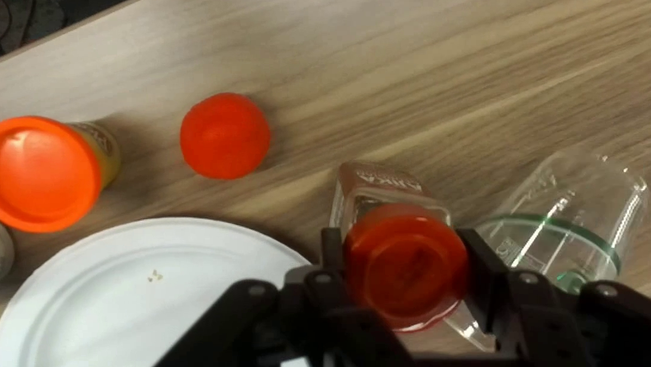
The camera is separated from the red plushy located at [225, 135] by 7.9 inches.
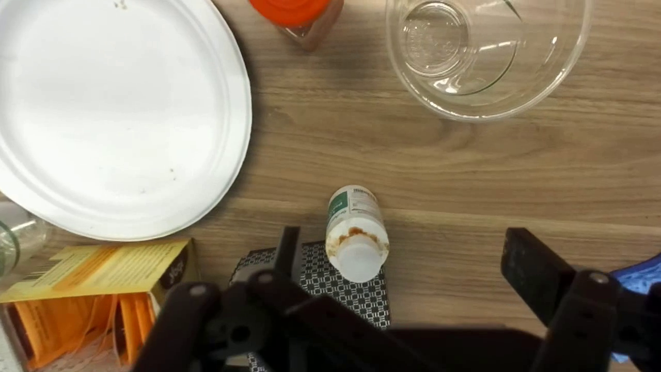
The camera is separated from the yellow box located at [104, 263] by 11.5 inches.
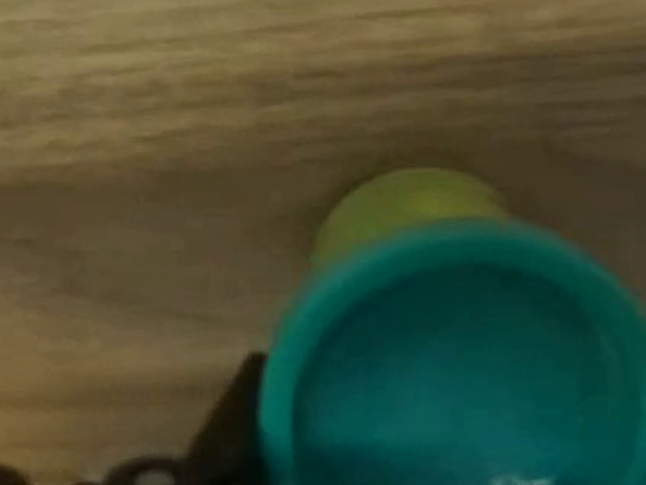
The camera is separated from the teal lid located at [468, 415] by 5.7 inches.
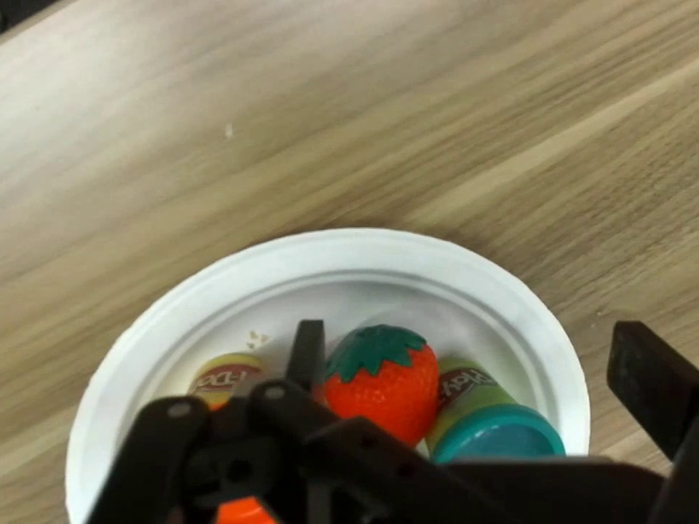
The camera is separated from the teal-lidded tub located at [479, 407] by 7.5 inches.
